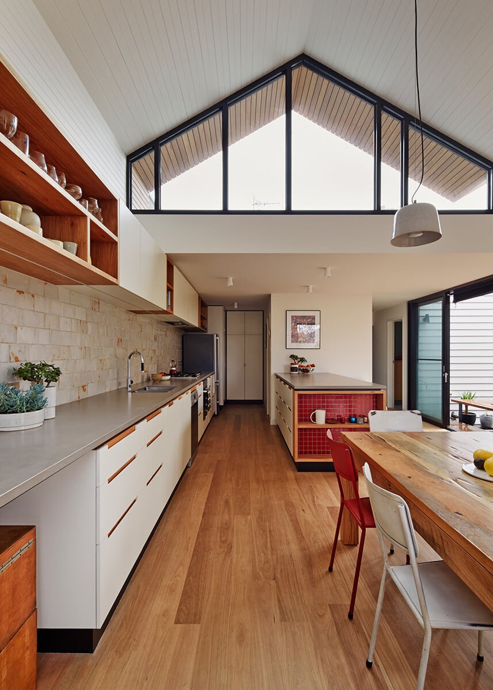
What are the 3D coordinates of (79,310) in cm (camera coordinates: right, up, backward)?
(-125, 26, -261)

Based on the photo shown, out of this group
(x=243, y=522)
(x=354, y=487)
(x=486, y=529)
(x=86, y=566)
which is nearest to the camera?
(x=486, y=529)

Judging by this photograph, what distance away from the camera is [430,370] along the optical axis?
6.27 meters

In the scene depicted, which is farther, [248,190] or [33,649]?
[248,190]

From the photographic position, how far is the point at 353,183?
3.88 m

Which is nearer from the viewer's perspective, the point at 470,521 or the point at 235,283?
the point at 470,521

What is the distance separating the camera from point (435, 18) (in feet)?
9.35

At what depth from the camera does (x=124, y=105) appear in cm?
320

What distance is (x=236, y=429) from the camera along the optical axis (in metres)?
5.68

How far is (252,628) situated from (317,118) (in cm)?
464

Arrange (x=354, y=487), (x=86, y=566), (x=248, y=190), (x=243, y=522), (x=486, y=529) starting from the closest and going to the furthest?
1. (x=486, y=529)
2. (x=86, y=566)
3. (x=354, y=487)
4. (x=243, y=522)
5. (x=248, y=190)

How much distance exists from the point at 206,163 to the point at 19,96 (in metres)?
2.88

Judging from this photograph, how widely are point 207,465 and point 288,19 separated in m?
4.57

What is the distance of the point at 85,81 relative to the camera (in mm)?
2719

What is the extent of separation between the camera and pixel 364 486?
3301 millimetres

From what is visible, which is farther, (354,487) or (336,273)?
(336,273)

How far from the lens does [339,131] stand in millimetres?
3990

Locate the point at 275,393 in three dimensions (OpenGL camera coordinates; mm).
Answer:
(488, -824, -5938)

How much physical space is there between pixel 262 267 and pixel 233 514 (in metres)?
2.76

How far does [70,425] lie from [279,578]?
4.67 feet

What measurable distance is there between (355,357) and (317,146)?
3.60 meters

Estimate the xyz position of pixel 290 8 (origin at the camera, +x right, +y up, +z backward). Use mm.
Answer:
(408, 3097, -3225)

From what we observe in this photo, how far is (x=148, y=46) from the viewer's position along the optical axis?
2826mm
